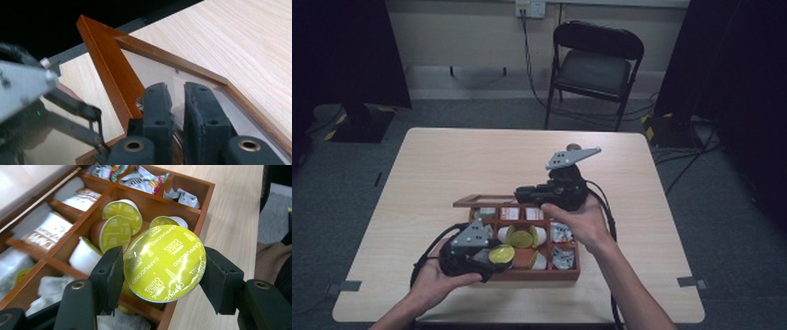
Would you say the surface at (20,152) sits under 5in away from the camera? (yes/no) no
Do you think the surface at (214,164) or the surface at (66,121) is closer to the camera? The surface at (214,164), it seems.
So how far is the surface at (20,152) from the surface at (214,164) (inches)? approx 6.4in
